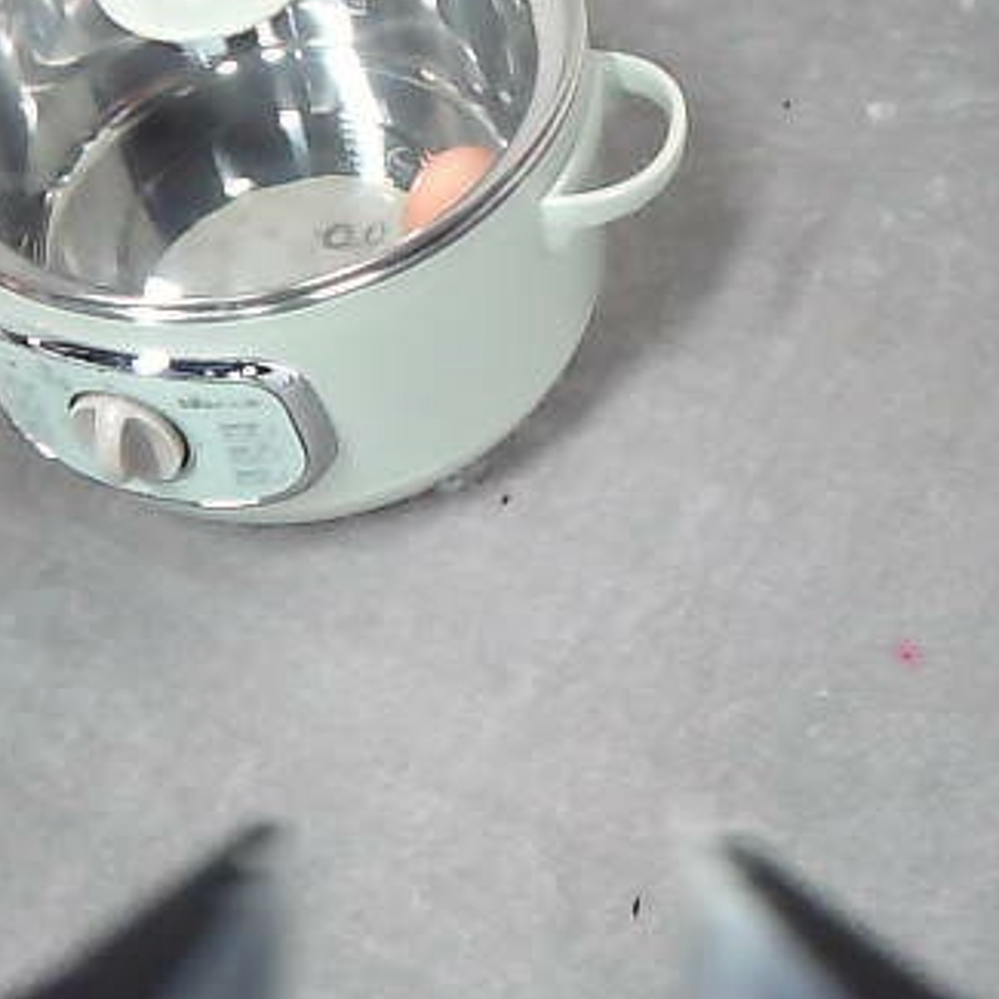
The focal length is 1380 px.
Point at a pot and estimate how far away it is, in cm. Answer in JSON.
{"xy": [232, 127], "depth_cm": 55.6}
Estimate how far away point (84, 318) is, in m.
0.415
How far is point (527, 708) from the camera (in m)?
0.483
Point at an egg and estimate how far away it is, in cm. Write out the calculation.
Pixel: (438, 173)
Edges: (403, 220), (479, 144)
Apparent size = √((479 - 403)² + (220 - 144)²) = 107 px
Physical size ≈ 3.9 cm
Depth = focal length × physical size / apparent size = 1380 × 3.9 / 107 = 50.3 cm
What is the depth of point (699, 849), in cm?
45.5
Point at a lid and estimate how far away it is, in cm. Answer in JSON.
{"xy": [185, 84], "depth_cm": 54.1}
